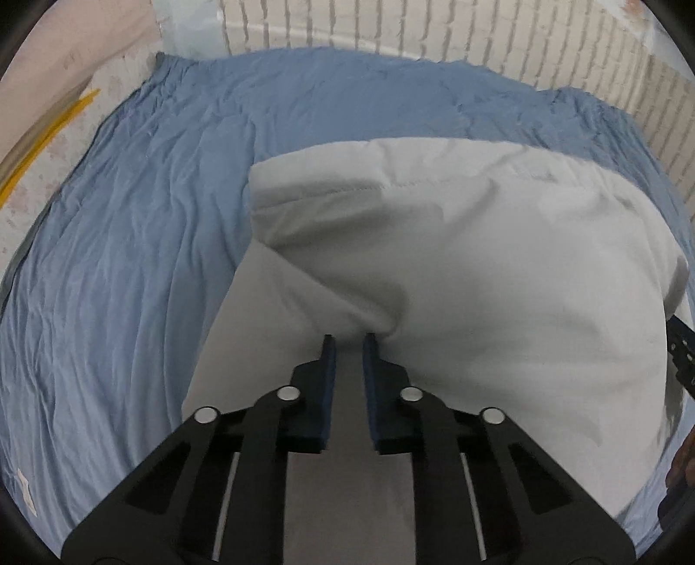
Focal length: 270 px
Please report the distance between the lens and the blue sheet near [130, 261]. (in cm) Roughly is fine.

around 26 cm

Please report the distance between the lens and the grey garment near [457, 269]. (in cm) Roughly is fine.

around 15 cm

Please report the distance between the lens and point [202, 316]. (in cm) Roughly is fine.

around 23 cm

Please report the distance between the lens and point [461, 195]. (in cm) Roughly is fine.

around 17 cm

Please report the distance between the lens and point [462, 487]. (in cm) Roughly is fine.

around 4 cm

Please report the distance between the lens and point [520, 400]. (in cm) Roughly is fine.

around 13 cm

